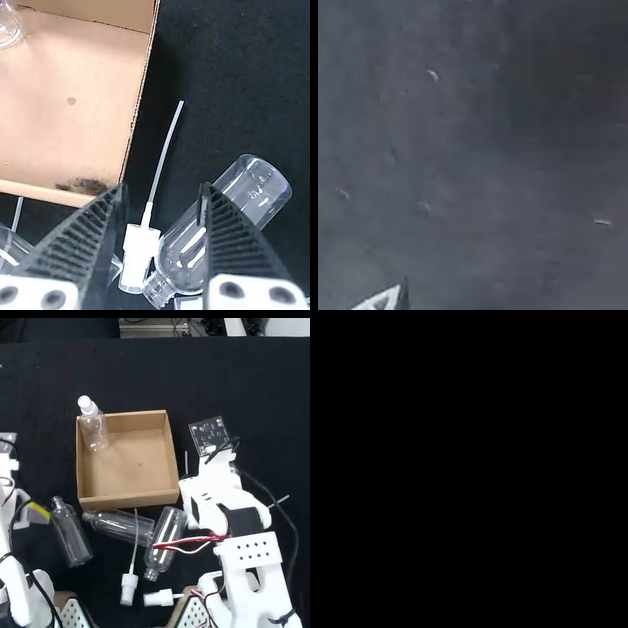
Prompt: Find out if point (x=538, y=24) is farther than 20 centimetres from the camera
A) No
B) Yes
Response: A) No

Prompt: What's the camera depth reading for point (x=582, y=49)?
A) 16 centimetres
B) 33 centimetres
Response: A) 16 centimetres

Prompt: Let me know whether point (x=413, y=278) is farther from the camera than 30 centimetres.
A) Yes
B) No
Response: B) No

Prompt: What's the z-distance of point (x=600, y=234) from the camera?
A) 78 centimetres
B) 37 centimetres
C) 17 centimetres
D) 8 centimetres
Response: C) 17 centimetres

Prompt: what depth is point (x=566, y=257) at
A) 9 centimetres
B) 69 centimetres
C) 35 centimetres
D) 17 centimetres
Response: D) 17 centimetres

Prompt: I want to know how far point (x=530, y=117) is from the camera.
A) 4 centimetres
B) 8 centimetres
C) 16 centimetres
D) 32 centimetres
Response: C) 16 centimetres

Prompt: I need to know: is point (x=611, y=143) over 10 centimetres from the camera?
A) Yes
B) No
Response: A) Yes

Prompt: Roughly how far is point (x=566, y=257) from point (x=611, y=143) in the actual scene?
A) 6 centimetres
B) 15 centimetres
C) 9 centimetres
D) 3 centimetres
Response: D) 3 centimetres

